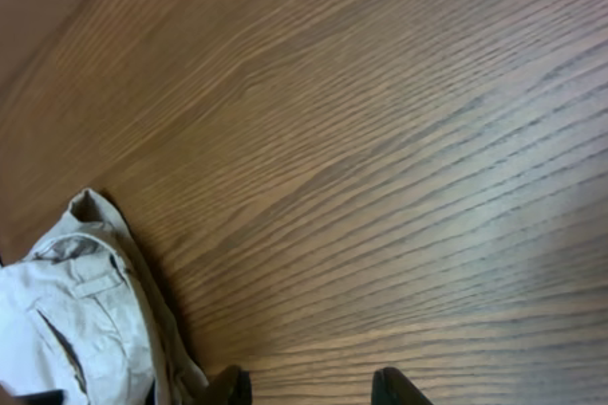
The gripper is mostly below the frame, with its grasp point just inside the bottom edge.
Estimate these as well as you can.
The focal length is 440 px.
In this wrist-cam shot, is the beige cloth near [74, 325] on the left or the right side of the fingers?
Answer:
Should be left.
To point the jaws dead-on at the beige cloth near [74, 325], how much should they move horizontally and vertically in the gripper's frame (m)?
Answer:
Shift 0.231m left and 0.187m down.
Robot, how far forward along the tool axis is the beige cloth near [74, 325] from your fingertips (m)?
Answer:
The beige cloth near [74, 325] is 0.271m ahead.
